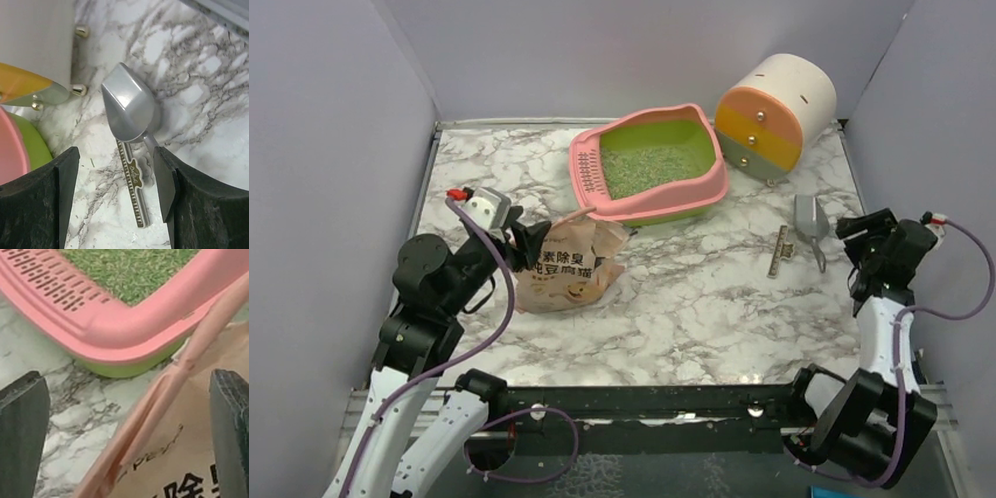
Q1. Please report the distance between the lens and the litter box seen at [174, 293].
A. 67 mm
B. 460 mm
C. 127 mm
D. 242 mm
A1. B

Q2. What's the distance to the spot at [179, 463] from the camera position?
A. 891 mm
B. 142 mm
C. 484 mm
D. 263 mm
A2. D

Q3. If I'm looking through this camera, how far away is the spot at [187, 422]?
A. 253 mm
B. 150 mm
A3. A

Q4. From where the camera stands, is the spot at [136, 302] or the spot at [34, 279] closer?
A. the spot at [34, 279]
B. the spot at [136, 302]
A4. A

